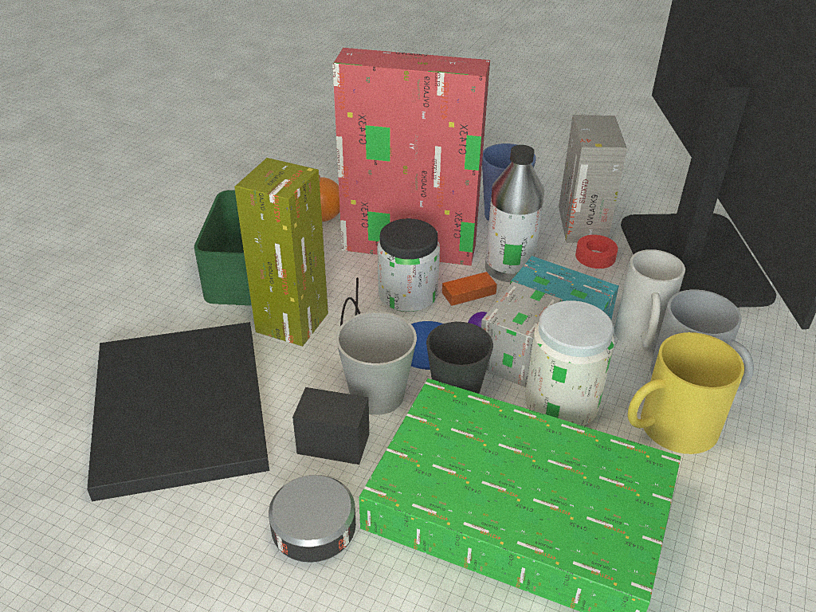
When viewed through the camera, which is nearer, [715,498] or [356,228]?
[715,498]

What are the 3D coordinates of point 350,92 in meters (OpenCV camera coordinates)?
(-0.073, -0.270, 1.024)

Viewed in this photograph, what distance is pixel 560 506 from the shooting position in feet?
2.55

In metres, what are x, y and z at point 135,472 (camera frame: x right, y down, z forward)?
(-0.283, 0.173, 0.841)

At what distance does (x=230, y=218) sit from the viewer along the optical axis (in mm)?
1178

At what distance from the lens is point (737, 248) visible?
118.5cm

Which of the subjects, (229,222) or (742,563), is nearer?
(742,563)

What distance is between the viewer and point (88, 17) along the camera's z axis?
1.89 metres

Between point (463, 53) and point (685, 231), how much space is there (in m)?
0.81

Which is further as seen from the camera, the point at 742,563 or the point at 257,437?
the point at 257,437

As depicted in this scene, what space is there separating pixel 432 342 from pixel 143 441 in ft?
1.10

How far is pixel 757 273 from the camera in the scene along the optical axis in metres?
1.14

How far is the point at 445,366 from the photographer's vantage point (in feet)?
2.92

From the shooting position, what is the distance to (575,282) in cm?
101.6

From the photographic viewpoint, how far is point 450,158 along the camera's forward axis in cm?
105.7

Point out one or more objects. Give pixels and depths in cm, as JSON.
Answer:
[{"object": "cup", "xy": [459, 351], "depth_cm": 95.9}]

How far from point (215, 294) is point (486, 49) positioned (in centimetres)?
97.8

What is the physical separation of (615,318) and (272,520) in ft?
1.76
